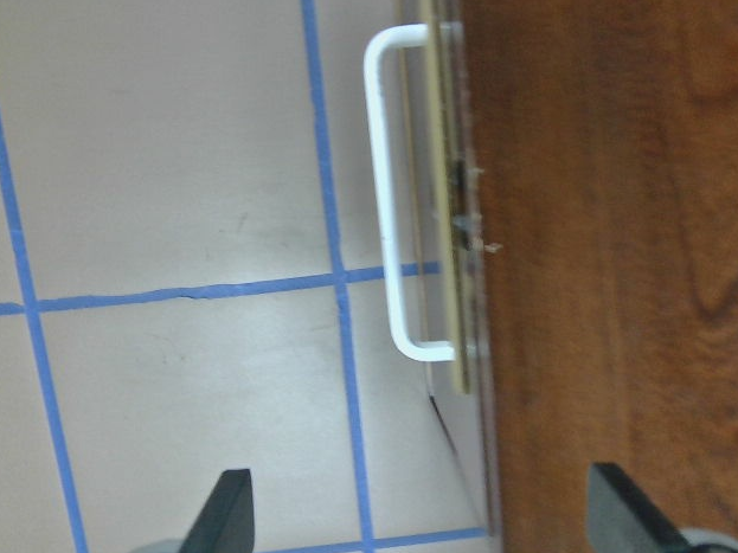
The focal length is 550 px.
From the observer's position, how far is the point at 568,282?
23.1cm

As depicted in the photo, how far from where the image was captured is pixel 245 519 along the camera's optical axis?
0.455ft

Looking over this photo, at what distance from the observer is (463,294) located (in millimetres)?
253

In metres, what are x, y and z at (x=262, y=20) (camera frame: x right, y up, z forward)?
(-0.078, 0.188, 0.407)

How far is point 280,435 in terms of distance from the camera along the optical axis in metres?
0.458

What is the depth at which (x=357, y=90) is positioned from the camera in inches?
16.46

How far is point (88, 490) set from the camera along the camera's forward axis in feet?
1.497

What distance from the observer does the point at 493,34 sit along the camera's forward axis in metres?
0.214

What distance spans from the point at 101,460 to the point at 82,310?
12.6 centimetres

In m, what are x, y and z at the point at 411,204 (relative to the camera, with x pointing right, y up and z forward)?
(0.033, 0.057, 0.431)

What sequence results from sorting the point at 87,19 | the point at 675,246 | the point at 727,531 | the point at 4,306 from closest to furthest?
1. the point at 675,246
2. the point at 727,531
3. the point at 87,19
4. the point at 4,306

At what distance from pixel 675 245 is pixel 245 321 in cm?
31.5

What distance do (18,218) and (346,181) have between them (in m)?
0.251

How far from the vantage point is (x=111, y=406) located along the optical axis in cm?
44.6

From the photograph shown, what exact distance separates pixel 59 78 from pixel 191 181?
118mm

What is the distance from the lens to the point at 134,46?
405 mm

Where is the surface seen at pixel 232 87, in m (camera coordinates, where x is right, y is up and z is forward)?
(-0.102, 0.142, 0.413)

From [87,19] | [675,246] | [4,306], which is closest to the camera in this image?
[675,246]

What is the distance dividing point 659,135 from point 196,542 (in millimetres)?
221

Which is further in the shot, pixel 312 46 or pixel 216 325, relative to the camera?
pixel 216 325

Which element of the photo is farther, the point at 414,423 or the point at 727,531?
the point at 414,423

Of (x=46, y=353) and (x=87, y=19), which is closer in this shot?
(x=87, y=19)

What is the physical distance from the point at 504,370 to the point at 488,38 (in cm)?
13.5
